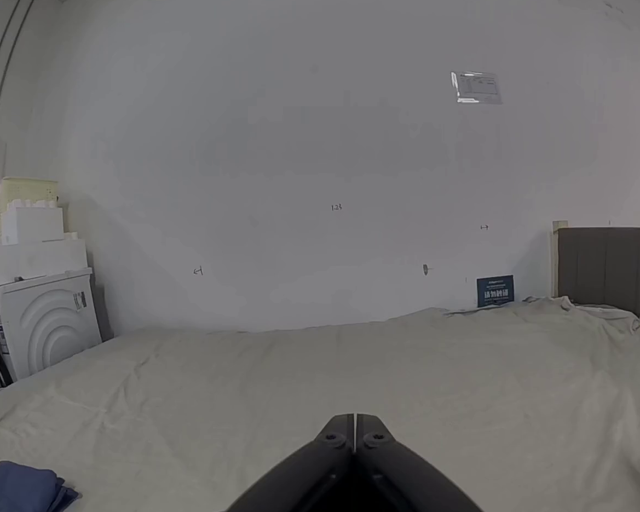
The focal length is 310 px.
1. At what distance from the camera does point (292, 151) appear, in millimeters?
1250
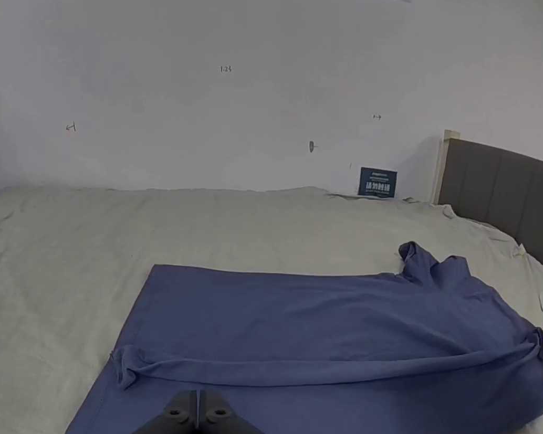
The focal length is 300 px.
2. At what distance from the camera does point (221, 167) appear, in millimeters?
1146
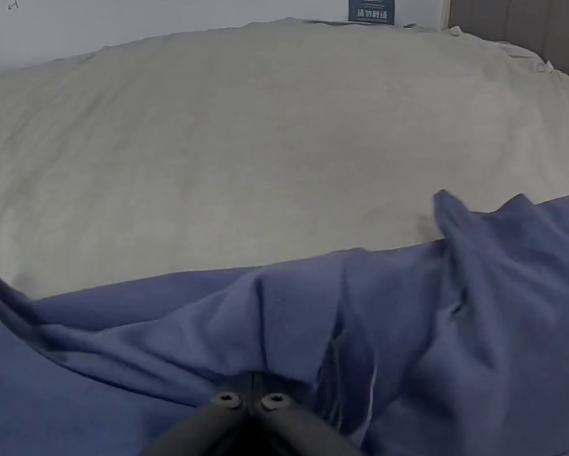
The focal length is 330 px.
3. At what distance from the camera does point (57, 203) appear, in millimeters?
203
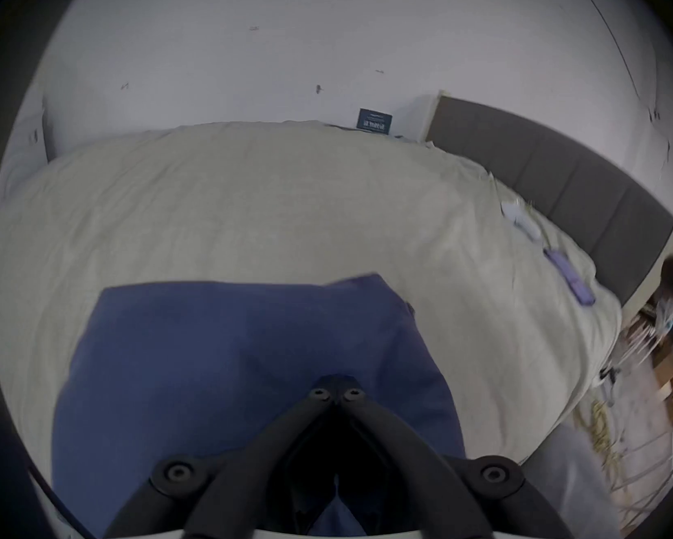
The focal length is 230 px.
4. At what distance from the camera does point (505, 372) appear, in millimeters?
162
